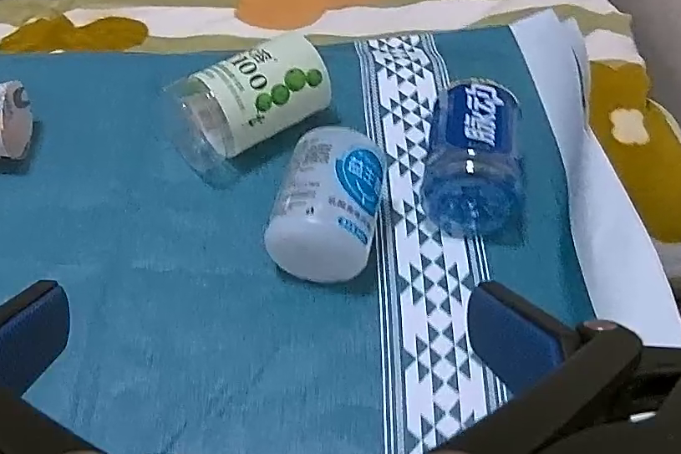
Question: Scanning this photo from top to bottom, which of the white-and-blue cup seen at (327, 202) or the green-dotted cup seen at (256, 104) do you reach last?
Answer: the white-and-blue cup

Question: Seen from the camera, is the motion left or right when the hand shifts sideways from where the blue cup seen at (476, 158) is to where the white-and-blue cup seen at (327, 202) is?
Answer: left

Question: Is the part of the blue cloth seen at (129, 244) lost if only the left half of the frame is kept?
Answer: no

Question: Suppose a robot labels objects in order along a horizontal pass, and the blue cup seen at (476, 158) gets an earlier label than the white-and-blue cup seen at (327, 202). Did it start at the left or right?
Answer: right

